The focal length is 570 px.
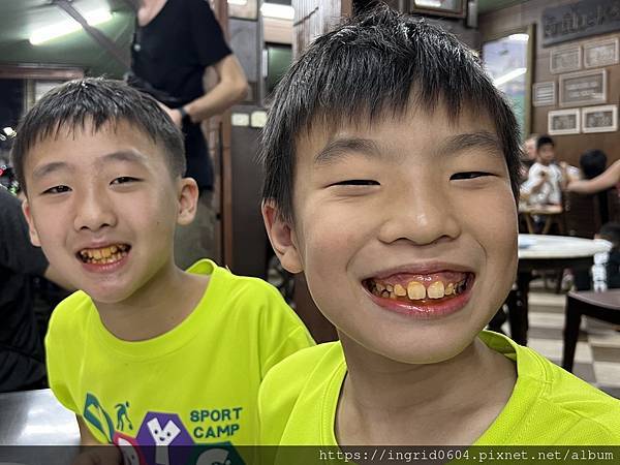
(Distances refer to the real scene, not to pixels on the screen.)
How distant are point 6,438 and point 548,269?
2269 mm

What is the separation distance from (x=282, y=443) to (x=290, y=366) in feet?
0.42

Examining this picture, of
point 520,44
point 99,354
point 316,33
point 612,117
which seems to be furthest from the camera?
point 612,117

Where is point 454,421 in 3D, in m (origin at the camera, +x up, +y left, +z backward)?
(-0.22, -0.17, -0.66)

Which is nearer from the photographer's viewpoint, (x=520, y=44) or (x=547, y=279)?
(x=520, y=44)

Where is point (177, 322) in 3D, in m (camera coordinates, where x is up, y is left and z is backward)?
(-0.16, 0.23, -1.00)

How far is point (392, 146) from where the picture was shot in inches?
22.5

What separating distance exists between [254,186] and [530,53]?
3242 mm

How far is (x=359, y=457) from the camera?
71cm

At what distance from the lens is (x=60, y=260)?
849mm

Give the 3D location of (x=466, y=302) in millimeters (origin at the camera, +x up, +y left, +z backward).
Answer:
(-70, -157, -576)

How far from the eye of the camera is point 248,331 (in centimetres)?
100

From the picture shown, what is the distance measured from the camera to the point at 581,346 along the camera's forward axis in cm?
343

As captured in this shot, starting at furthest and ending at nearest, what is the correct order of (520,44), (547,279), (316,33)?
(547,279) > (520,44) > (316,33)

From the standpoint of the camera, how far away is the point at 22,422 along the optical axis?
3.07 feet

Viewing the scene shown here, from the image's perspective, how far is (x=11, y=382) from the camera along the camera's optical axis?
129 cm

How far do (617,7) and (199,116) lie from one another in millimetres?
2579

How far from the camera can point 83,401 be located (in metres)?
1.04

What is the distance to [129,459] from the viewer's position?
3.17 ft

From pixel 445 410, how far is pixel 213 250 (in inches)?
26.2

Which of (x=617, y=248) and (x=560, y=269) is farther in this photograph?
(x=617, y=248)

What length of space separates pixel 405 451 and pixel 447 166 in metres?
0.35

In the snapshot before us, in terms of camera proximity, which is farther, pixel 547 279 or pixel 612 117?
pixel 547 279
